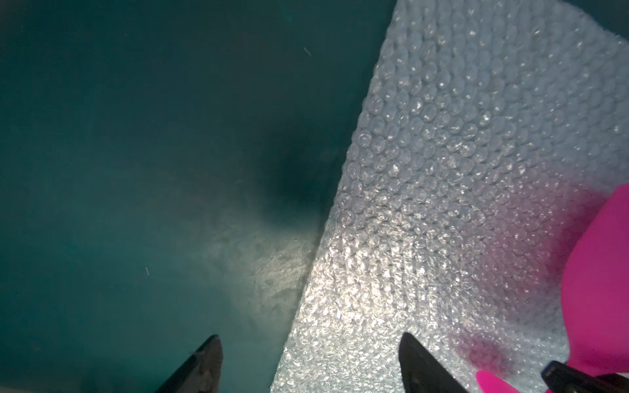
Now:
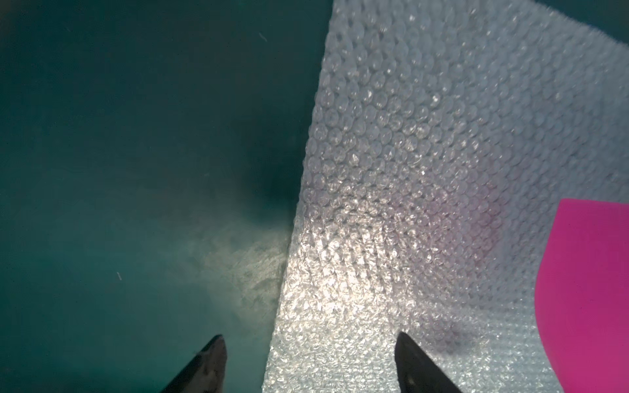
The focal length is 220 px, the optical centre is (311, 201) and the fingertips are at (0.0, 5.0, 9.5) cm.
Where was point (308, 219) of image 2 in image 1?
[340, 224]
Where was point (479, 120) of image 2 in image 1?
[529, 144]
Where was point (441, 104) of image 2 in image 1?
[491, 123]
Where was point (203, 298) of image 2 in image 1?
[223, 301]
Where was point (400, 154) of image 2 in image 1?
[441, 170]
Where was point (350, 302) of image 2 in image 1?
[370, 315]
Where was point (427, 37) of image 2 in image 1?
[485, 54]
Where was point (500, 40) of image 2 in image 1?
[562, 64]
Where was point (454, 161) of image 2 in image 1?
[497, 184]
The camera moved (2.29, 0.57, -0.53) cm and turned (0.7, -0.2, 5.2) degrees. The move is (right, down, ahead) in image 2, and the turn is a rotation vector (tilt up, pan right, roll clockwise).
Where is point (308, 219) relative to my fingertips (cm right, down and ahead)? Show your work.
In image 1: (340, 224)
Lens distortion: small
Without the rotation = (340, 224) rotated by (-0.7, 0.2, -5.2) degrees = (343, 224)
Disparity in x = 343 − 308 = 35 px
Pixels from centre = 343 − 311 = 32 px
Depth = (focal length × move right − pixels from centre × move ahead) ÷ disparity = (220 × 2.29 − 32 × (-0.53)) ÷ 35 = (503.8 − (-16.96)) ÷ 35 = 520.76 ÷ 35 = 14.9 cm
Right of the camera = (x − centre x) × depth ÷ focal length = (308 − 311) × 14.9 ÷ 220 = -0.2 cm
Down from the camera = (y − centre y) × depth ÷ focal length = (219 − 201) × 14.9 ÷ 220 = 1.2 cm
From the fingertips = (right, down, depth) − fingertips = (-0.2, 1.2, 14.9) − (0.0, 5.0, 9.5) = (-0.2, -3.8, 5.4) cm
Between the fingers? no
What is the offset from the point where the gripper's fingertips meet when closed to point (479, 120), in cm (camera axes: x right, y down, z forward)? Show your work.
In image 1: (529, 144)
Lens distortion: small
Without the rotation = (529, 144) rotated by (-0.7, 0.2, -5.2) degrees = (524, 127)
Disparity in x = 524 − 479 = 45 px
Pixels from centre = 524 − 311 = 213 px
Depth = (focal length × move right − pixels from centre × move ahead) ÷ disparity = (220 × 2.29 − 213 × (-0.53)) ÷ 45 = (503.8 − (-112.89)) ÷ 45 = 616.69 ÷ 45 = 13.7 cm
Right of the camera ≈ 10.5 cm
Down from the camera ≈ -4.8 cm
From the fingertips = (right, down, depth) − fingertips = (10.5, -4.8, 13.7) − (0.0, 5.0, 9.5) = (10.5, -9.8, 4.2) cm
Between the fingers? no
